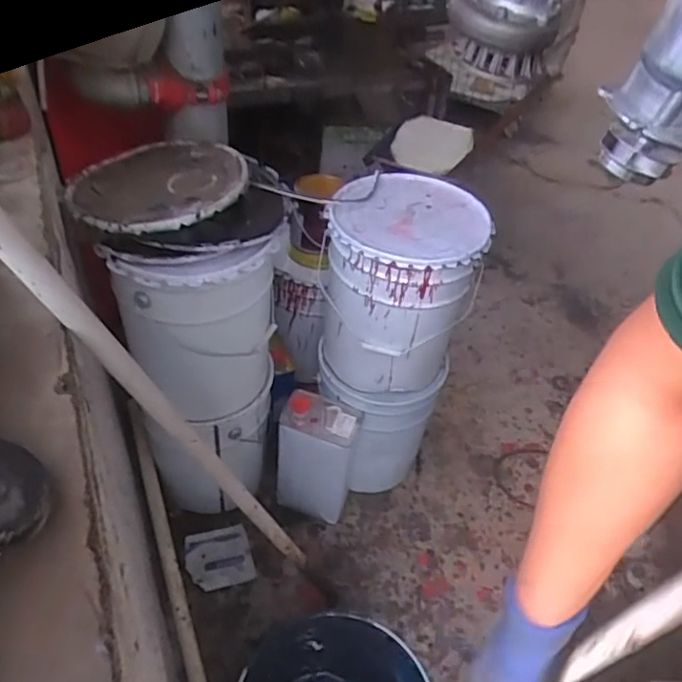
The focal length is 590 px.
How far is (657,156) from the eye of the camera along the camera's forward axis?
0.658 m

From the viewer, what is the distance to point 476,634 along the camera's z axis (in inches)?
49.08

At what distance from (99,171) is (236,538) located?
2.742 feet

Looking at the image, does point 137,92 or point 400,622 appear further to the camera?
point 400,622

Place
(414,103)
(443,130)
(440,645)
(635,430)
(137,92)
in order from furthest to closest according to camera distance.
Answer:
(414,103), (443,130), (440,645), (137,92), (635,430)

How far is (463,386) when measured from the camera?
1.766 metres

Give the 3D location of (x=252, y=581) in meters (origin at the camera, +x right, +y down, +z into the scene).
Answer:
(-0.191, 0.519, 1.278)

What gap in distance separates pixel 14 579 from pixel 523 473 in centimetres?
139.1

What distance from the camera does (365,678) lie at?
101.6 centimetres

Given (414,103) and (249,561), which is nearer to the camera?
(249,561)

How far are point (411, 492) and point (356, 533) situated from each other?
7.59 inches

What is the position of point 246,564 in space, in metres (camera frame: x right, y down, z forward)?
(-0.209, 0.498, 1.314)

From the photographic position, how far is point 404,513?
1450mm

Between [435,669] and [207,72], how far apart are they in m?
1.232

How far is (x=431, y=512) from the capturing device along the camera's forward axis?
1.456m

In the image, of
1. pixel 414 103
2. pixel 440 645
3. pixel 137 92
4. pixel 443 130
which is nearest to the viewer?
pixel 137 92

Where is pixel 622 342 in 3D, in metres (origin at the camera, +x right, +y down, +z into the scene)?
(0.188, 0.001, 0.395)

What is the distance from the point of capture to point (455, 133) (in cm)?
213.1

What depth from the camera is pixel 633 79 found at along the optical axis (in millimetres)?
642

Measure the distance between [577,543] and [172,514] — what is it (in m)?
1.091

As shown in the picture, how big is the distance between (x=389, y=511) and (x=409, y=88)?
1.576 metres

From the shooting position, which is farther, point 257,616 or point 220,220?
point 257,616

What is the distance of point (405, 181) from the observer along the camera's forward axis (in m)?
1.170
